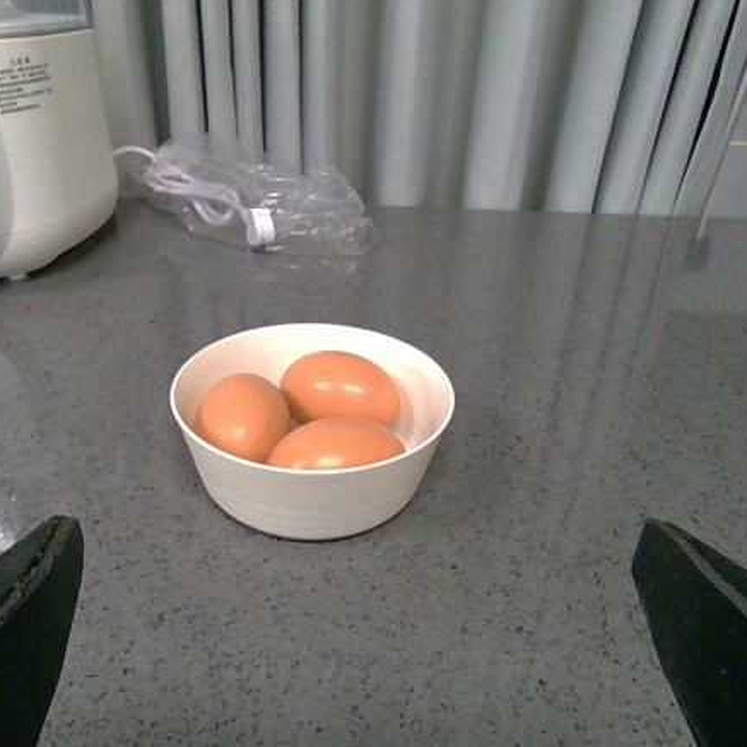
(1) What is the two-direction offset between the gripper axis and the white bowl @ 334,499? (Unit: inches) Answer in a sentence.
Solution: Go 0.3 inches right and 3.6 inches down.
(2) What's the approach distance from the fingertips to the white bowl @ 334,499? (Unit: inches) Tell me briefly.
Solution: Approximately 4.7 inches.
